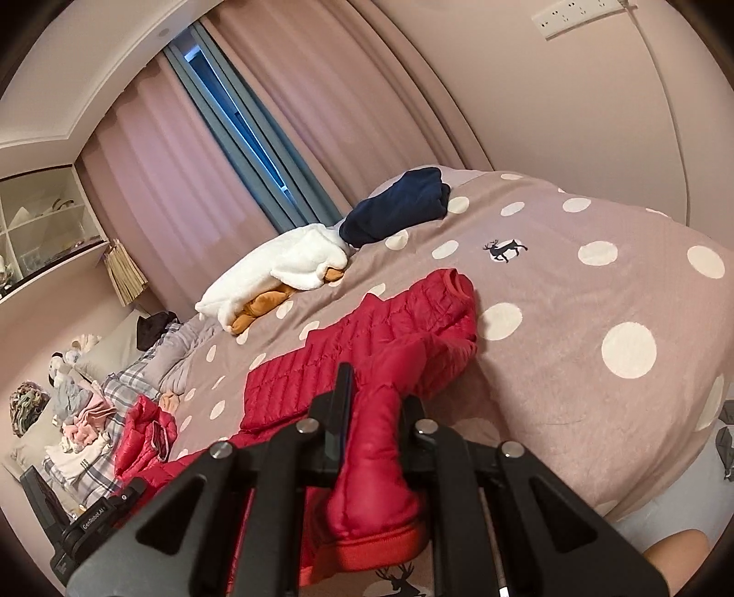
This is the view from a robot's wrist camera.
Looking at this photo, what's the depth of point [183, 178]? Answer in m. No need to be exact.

1.31

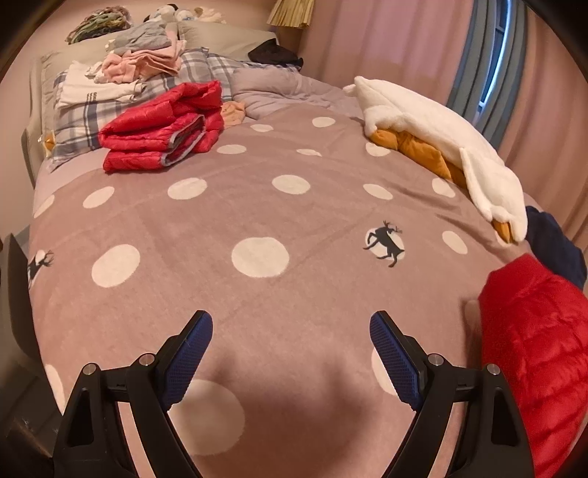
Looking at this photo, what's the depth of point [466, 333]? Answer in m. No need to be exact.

0.23

